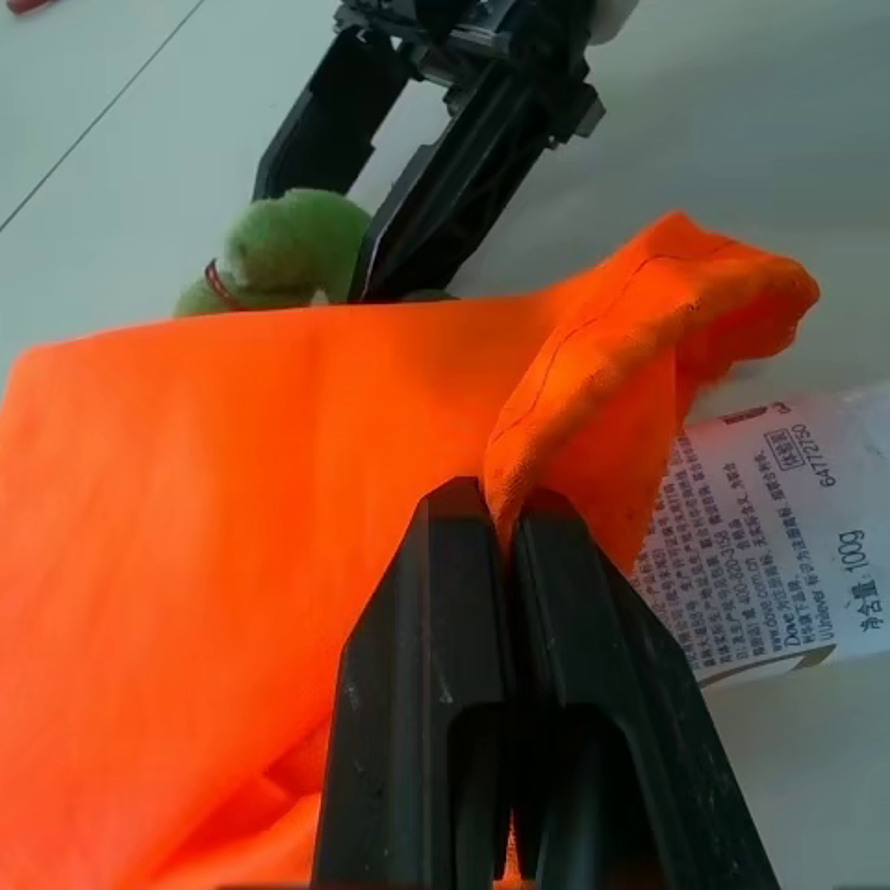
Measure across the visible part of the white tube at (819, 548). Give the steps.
True size: about 4.3 cm
Opposite edges: (789, 400), (842, 660)
Apparent size = sqrt((842 - 789)^2 + (660 - 400)^2) = 265 px
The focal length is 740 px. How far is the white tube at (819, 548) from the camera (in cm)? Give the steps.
Depth = focal length * true size / apparent size = 740 * 4.3 / 265 = 12.0 cm
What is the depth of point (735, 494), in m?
0.118
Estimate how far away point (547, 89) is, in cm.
17.1
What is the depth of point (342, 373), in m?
0.138
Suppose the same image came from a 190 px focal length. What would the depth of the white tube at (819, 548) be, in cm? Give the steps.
Depth = focal length * true size / apparent size = 190 * 4.3 / 265 = 3.1 cm
